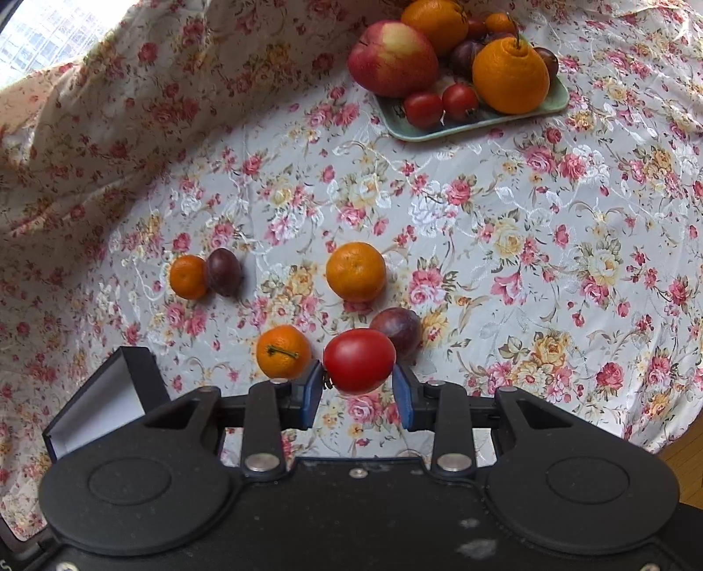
The pale green tray seen at (x=439, y=130) is how far from the camera? Use centimeters. Roughly is fine. Answer: About 25 cm.
Does the apple seen at (x=393, y=57) sit beyond the 10 cm mark from the camera? Reply YES or NO. Answer: YES
Could you tell me how far apart the pale green tray seen at (x=439, y=130) and the red tomato seen at (x=359, y=359) really are? Use centimeters. Roughly is fine. Answer: Approximately 22 cm.
